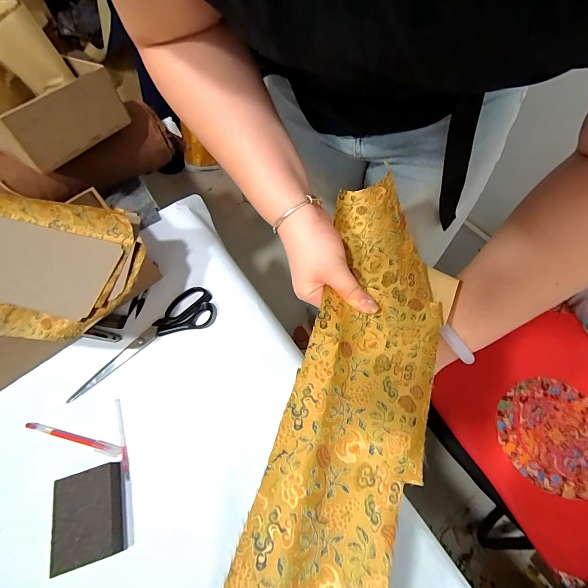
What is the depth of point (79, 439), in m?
0.438
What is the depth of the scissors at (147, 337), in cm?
50.1
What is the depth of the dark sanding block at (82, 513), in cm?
39.4
